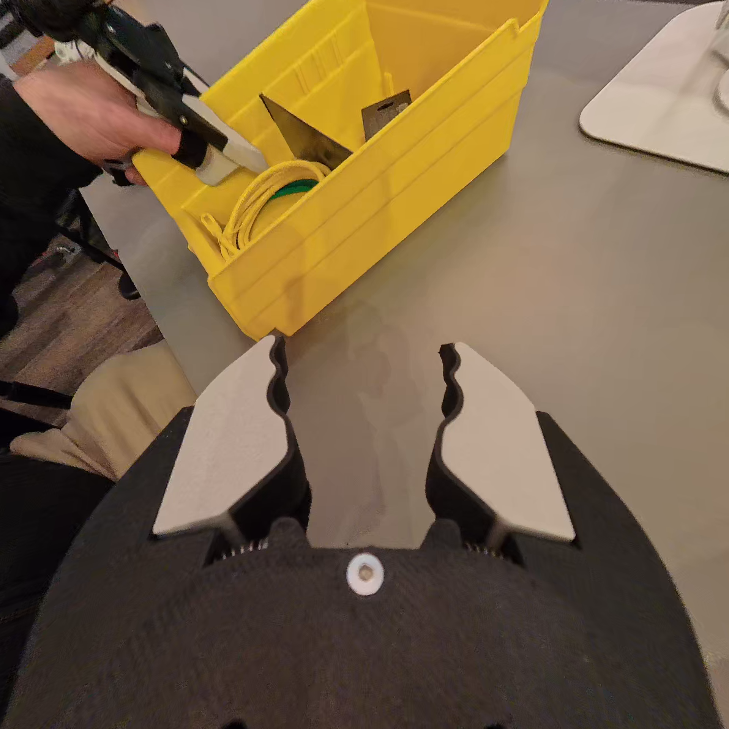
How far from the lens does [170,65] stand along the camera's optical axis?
0.263 meters

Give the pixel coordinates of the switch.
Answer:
[384, 118]

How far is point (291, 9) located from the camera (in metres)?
0.559

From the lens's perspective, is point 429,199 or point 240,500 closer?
point 240,500

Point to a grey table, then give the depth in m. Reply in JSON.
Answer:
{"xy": [552, 276], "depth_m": 0.228}

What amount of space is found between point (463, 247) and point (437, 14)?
0.196 m

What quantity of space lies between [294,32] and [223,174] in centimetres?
14.3

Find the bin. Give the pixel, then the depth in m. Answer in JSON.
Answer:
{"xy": [355, 236], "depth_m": 0.236}

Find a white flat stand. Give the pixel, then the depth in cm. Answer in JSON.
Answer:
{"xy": [663, 103], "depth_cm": 24.7}

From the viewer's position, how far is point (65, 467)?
274mm

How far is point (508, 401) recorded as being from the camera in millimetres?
91

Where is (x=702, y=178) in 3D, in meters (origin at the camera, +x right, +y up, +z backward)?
(0.243, 0.133, -0.219)

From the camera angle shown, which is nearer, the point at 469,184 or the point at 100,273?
the point at 469,184

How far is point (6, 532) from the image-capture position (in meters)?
0.185

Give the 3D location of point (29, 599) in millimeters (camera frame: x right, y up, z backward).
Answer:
(-182, -128, -167)

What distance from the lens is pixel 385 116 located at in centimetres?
31.1

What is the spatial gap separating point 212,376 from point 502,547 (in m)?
0.291

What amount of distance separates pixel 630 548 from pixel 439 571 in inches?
1.49

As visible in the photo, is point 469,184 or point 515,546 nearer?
point 515,546

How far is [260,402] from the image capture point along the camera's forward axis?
89mm

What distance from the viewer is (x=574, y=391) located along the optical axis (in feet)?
0.645
